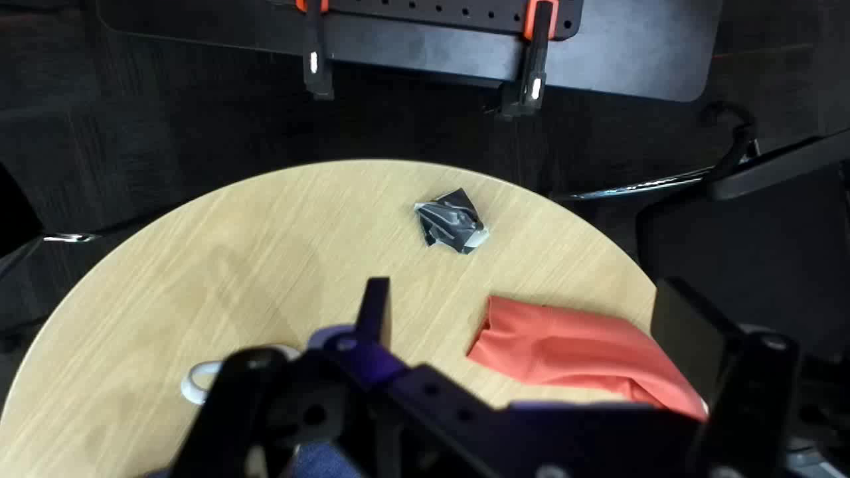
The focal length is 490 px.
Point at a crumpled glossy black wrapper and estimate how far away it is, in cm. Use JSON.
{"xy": [455, 222], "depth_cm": 54.0}
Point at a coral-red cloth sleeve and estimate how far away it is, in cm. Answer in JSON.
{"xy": [564, 346], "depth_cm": 58.9}
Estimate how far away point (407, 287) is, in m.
0.579
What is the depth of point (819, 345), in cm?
98.3
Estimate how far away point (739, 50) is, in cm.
147.2
